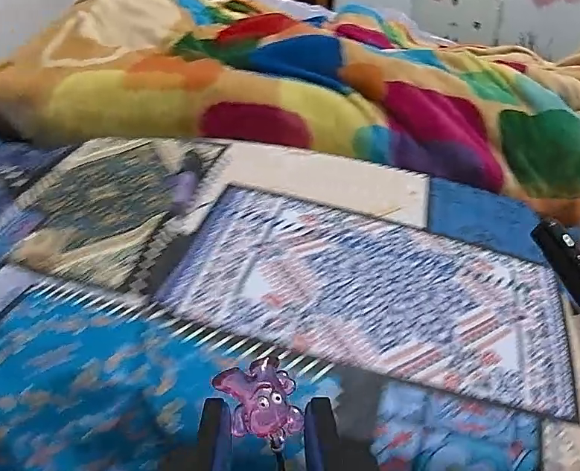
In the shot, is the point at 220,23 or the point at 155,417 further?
the point at 220,23

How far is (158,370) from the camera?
0.897 feet

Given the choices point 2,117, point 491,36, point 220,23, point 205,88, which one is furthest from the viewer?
point 491,36

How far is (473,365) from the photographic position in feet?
0.975

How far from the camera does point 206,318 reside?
0.313 metres

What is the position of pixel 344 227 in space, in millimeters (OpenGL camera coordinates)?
(48, 8, -406)

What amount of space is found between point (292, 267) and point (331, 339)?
75mm

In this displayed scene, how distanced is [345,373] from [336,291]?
0.075 meters

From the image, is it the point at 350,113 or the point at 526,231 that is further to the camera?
the point at 350,113

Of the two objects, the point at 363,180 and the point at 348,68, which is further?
the point at 348,68

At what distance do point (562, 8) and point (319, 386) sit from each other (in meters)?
2.377

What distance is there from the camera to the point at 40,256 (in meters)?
0.350

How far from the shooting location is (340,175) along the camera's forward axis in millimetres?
473

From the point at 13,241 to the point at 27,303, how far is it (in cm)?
8.9

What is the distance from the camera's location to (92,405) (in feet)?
0.839

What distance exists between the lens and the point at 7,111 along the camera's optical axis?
1.944 ft

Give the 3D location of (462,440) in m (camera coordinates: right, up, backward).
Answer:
(0.110, -0.124, -0.251)

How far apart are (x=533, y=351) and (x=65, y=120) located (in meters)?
0.607

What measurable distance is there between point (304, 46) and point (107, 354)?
0.520 metres

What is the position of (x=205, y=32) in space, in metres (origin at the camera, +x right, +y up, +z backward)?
(-0.144, 0.368, -0.753)

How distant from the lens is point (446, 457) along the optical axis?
242mm

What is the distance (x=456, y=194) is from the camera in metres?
0.472

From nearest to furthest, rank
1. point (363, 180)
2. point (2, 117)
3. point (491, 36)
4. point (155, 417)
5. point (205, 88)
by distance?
point (155, 417)
point (363, 180)
point (205, 88)
point (2, 117)
point (491, 36)
